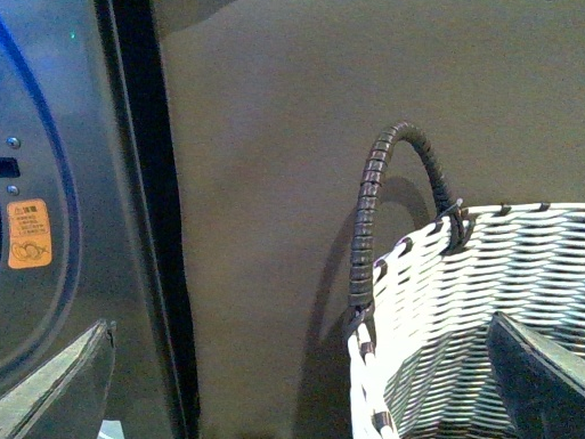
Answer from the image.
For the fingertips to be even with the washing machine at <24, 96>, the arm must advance 22 cm.
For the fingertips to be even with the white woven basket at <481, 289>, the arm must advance 22 cm.
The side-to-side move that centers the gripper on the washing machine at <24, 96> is 16 cm to the left.
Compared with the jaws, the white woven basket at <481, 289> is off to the right.
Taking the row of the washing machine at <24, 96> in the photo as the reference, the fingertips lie below it.
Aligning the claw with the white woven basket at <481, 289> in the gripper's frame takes 18 cm to the right and 16 cm down.
